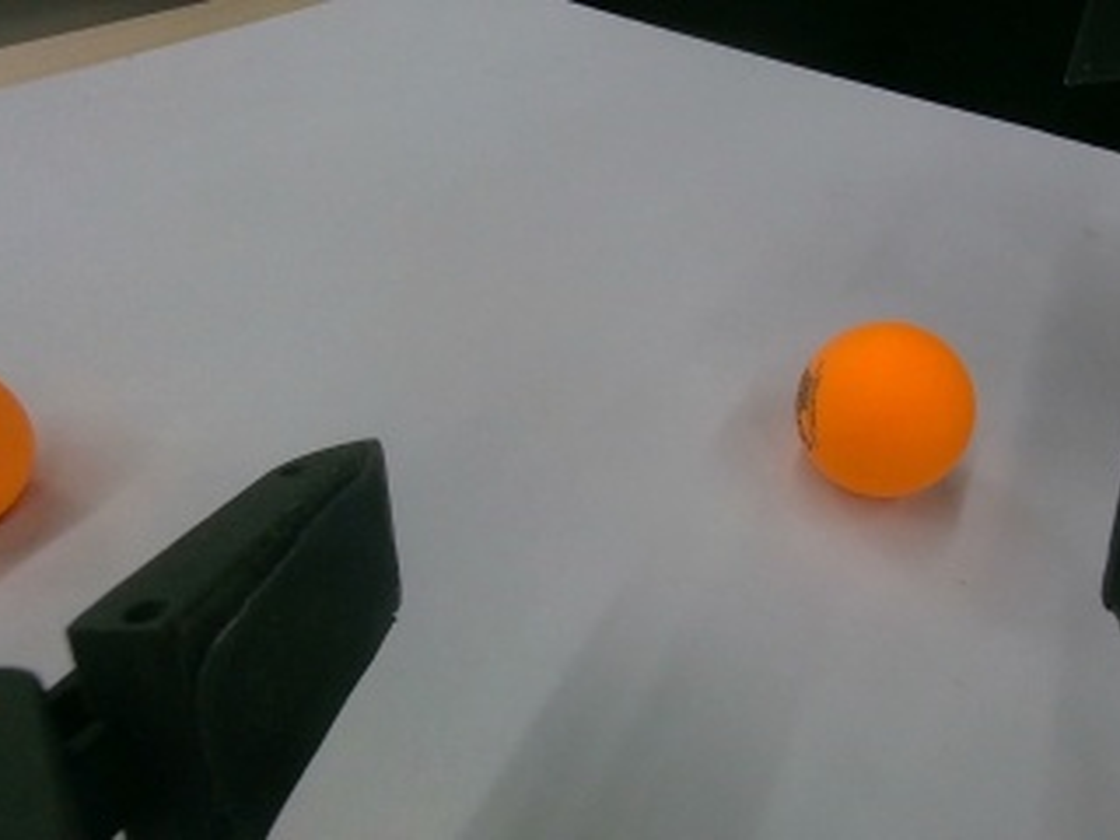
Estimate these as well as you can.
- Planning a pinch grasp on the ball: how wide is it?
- 3.7 cm.
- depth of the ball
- 15.7 cm.
